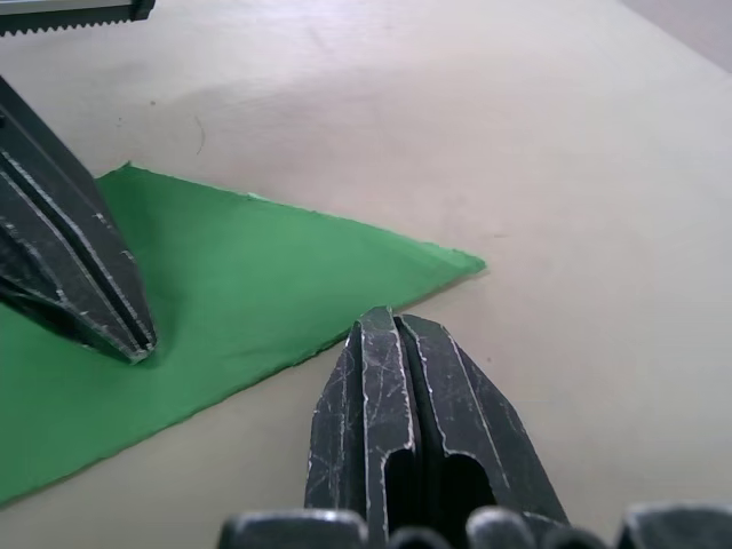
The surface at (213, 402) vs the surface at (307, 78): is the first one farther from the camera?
No.

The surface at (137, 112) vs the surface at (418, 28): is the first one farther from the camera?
No.

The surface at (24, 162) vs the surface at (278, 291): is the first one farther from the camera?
No.

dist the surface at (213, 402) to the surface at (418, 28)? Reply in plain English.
The distance separating the surface at (213, 402) and the surface at (418, 28) is roughly 19.7 cm.

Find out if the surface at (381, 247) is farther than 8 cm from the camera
Yes.

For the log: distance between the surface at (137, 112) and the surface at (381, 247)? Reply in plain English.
The actual distance between the surface at (137, 112) and the surface at (381, 247) is close to 11.1 cm.

